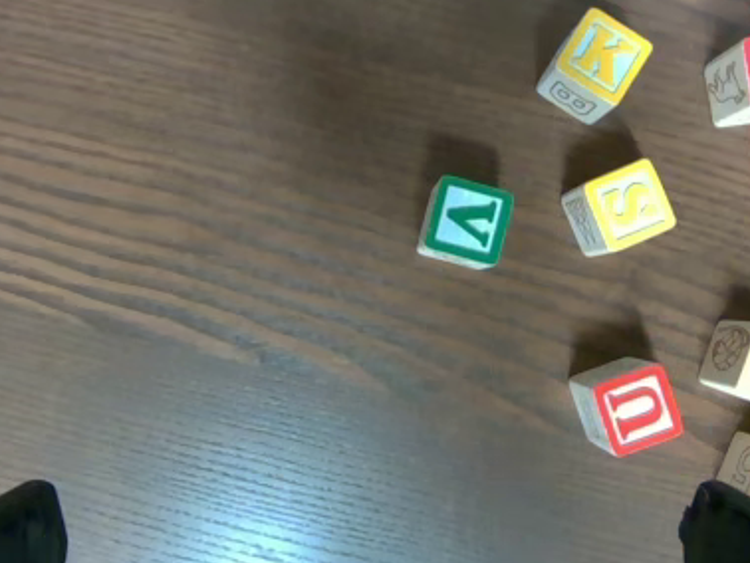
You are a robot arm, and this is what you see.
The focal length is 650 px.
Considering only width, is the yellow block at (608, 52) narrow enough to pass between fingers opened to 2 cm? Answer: Nope
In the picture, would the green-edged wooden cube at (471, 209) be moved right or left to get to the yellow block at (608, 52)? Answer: Right
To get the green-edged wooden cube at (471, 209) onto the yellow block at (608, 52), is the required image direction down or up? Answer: Up
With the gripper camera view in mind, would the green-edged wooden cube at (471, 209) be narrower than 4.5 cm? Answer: Yep
